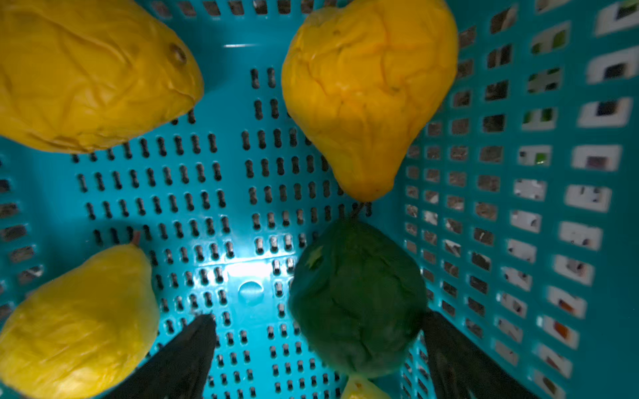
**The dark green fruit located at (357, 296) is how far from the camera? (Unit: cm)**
9.2 cm

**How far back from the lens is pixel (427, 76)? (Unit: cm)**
7.3 cm

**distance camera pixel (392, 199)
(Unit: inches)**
5.6 in

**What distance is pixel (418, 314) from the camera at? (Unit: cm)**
9.5 cm

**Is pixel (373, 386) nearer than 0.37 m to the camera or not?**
Yes

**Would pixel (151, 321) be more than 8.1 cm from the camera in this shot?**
Yes

